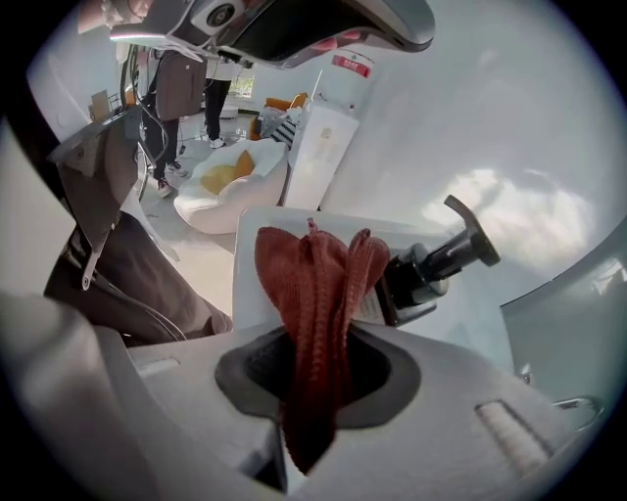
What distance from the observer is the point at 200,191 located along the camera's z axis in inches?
32.50

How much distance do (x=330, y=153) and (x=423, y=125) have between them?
56.8cm

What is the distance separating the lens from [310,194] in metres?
1.112

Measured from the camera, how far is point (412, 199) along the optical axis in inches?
19.18

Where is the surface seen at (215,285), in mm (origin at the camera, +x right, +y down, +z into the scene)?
(-619, 244, 791)

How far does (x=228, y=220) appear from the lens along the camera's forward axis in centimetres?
83.3

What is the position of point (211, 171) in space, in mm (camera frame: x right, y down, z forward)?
(-845, -598, 974)

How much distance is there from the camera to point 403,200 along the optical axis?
1.737 feet

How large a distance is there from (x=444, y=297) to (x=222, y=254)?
1.098 m

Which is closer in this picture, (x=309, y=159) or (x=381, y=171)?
(x=381, y=171)

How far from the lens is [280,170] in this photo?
87.1cm

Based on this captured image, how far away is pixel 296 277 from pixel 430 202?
0.546 m

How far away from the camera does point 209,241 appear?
36.02 inches

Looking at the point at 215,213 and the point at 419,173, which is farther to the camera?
the point at 215,213

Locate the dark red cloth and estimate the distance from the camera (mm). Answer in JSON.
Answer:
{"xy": [318, 294], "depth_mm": 87}

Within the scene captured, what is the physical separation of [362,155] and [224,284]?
1125mm

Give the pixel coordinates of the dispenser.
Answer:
(423, 275)

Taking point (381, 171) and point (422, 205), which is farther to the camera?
point (381, 171)

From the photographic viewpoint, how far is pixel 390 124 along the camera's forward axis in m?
0.547
